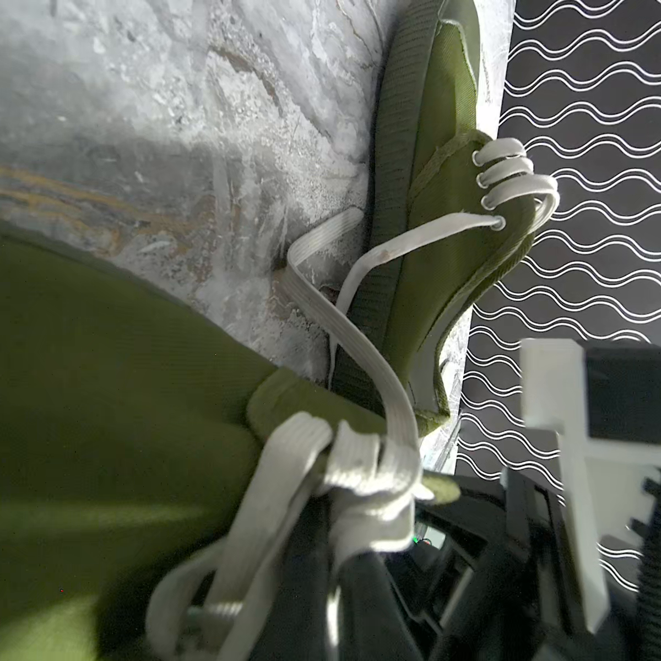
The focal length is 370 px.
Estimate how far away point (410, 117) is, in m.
0.209
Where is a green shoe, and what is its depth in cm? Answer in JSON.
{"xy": [446, 171], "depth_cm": 20.5}
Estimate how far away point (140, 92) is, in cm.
10.5
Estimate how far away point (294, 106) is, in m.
0.159
